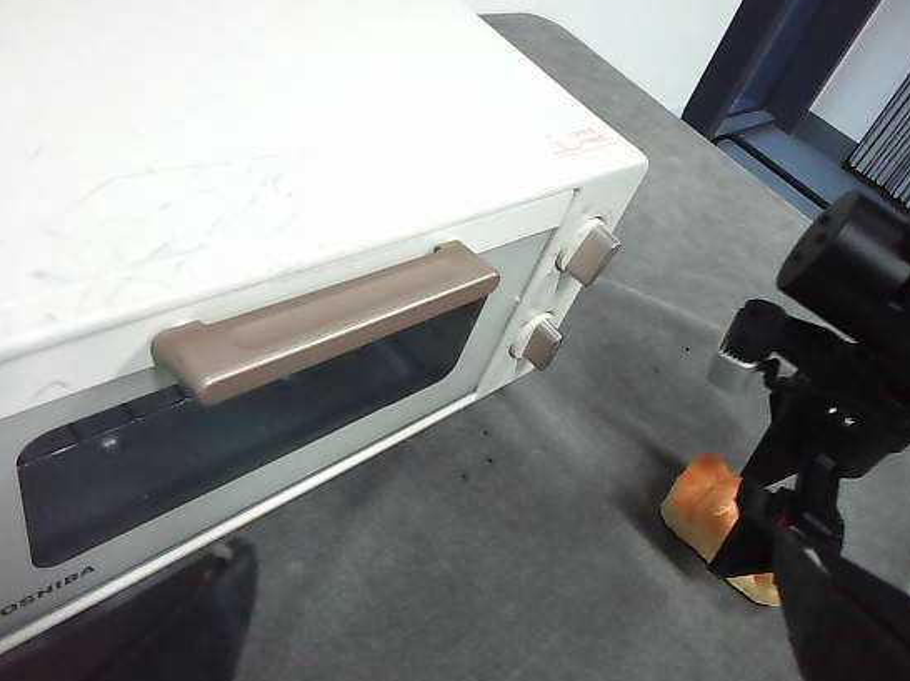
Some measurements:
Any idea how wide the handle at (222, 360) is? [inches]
Around 1.0 inches across.

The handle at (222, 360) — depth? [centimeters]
It's about 23.6 centimeters away.

